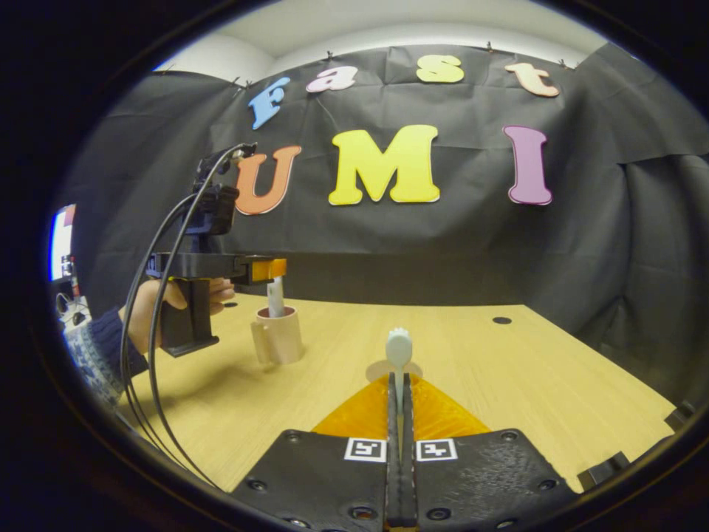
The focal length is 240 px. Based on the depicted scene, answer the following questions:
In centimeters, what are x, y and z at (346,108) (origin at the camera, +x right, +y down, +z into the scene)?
(-7.3, -69.2, 73.7)

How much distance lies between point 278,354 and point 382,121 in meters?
0.844

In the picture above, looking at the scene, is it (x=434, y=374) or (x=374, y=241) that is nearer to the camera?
(x=434, y=374)

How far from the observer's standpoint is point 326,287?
0.815 meters

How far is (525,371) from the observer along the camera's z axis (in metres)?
0.287

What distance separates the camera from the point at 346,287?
0.794m

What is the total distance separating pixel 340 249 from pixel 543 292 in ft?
2.292

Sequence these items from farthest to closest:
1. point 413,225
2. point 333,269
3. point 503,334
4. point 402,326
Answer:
point 333,269 → point 413,225 → point 402,326 → point 503,334

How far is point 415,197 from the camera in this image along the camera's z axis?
0.672m

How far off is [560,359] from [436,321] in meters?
0.343

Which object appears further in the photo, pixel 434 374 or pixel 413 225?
pixel 413 225

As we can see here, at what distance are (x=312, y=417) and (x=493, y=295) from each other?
0.664 metres

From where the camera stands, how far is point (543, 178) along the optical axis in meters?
0.501

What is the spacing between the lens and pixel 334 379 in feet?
1.132

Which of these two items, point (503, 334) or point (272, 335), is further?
point (503, 334)

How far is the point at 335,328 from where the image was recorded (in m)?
0.577

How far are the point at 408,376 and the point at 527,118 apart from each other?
0.929 m

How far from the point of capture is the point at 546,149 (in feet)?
1.583

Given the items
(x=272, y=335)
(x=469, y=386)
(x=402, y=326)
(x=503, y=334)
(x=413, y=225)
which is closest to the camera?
(x=469, y=386)

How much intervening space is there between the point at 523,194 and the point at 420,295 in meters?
0.489

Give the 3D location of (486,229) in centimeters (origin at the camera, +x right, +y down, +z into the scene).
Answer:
(38.4, -12.7, 61.3)

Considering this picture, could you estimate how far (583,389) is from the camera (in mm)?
179

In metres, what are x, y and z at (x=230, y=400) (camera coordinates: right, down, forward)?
(-0.203, 0.220, 0.267)
